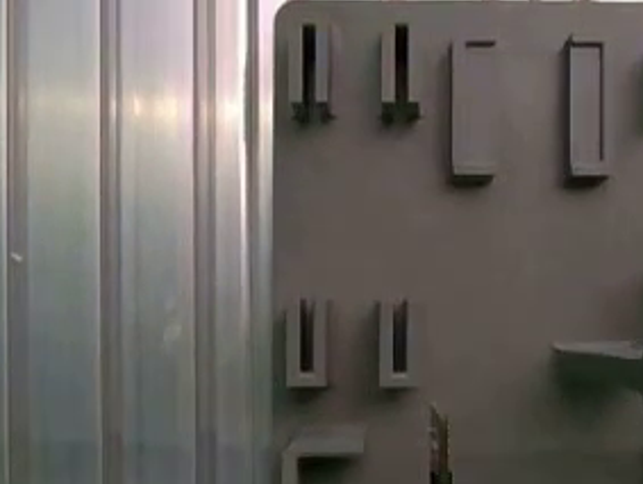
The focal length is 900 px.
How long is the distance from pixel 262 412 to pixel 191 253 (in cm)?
7.2

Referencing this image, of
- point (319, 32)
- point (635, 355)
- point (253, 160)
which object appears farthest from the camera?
point (253, 160)

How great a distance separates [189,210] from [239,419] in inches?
3.51

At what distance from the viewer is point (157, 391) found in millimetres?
375

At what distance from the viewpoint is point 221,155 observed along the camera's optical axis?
383 millimetres

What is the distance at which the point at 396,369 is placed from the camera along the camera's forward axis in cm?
34.9

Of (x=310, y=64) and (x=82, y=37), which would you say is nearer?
(x=310, y=64)

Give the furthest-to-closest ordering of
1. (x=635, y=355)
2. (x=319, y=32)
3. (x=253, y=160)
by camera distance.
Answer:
1. (x=253, y=160)
2. (x=319, y=32)
3. (x=635, y=355)

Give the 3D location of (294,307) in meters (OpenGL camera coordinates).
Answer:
(-0.010, -0.026, -0.349)

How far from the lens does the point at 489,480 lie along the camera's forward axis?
0.358 metres

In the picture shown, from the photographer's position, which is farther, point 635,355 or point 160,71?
point 160,71

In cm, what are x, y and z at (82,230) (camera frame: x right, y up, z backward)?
(-9.9, 0.4, -38.3)

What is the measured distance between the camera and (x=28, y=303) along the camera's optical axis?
1.254 ft

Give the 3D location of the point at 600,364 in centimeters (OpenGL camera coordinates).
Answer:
(9.2, -4.0, -29.0)

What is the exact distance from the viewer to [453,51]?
1.195 feet

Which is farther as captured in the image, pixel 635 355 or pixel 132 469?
pixel 132 469

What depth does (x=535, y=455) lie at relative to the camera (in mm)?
357

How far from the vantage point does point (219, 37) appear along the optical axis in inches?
15.30

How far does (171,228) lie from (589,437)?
0.631 feet

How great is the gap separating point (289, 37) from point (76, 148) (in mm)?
102

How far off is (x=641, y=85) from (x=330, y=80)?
12.7cm

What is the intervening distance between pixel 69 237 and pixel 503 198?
180 millimetres

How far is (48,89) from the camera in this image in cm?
39.1
